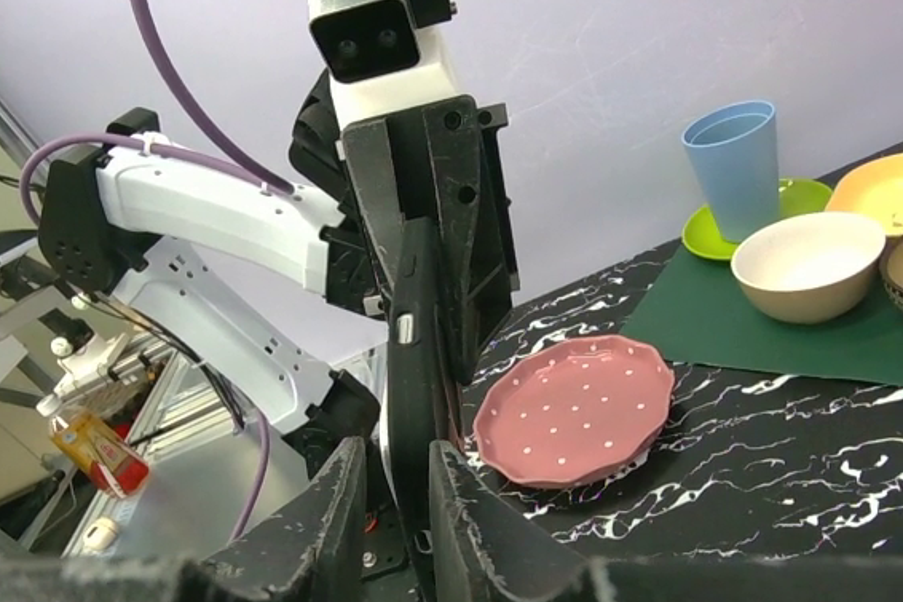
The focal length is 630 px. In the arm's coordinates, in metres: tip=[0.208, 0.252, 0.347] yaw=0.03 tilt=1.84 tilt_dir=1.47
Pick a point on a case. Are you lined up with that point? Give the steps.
Case: at (414, 345)
Going straight down, the gripper lands at: (406, 465)
Offset right in the image ~ 0.007 m
Offset up in the image ~ 0.040 m
Image right, in the arm's axes = (cos(yaw), sin(yaw)) = (cos(0.03), sin(0.03)) = (1.000, 0.030)
Image up, in the arm's axes = (-sin(yaw), cos(yaw)) = (-0.030, 1.000)
Move = offset right * image right + offset up * image up = 0.007 * (1.000, 0.030) + 0.040 * (-0.030, 1.000) = (0.006, 0.040) m
Target = tip + move = (0.208, 0.252) + (0.006, 0.040) = (0.214, 0.292) m
Length of the move = sqrt(0.006**2 + 0.040**2) = 0.040 m
Lined up (within 0.02 m)? 0.040 >= 0.02, so no
